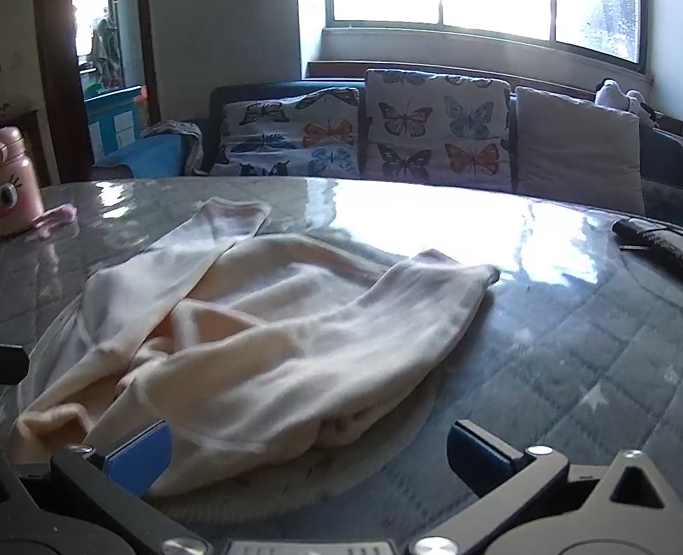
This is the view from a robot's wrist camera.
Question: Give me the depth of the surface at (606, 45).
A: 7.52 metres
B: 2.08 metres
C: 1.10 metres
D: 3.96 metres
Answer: B

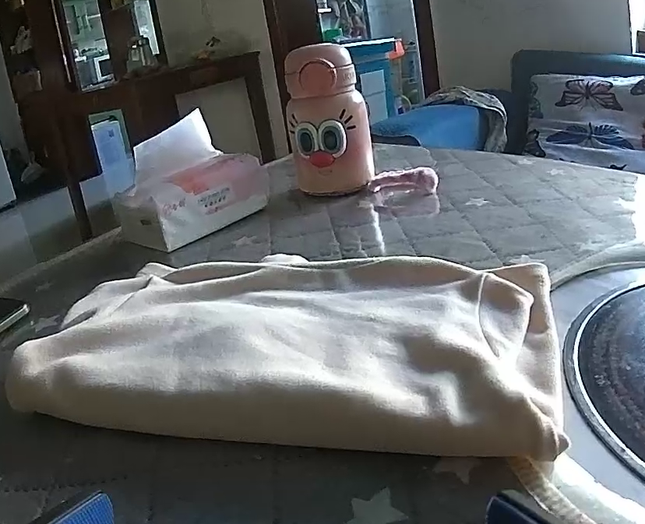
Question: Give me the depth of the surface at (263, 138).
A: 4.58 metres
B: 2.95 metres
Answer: B

